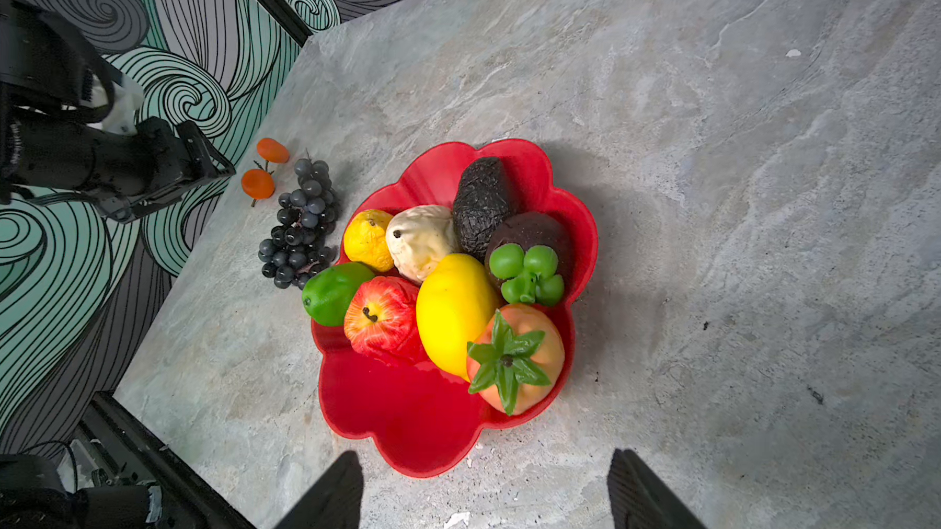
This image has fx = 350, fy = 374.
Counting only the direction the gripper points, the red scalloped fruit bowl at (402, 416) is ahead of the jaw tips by 133 mm.
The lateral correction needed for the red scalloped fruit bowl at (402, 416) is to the left.
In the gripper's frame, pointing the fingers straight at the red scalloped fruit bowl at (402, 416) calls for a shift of 60 mm to the left and 128 mm down.
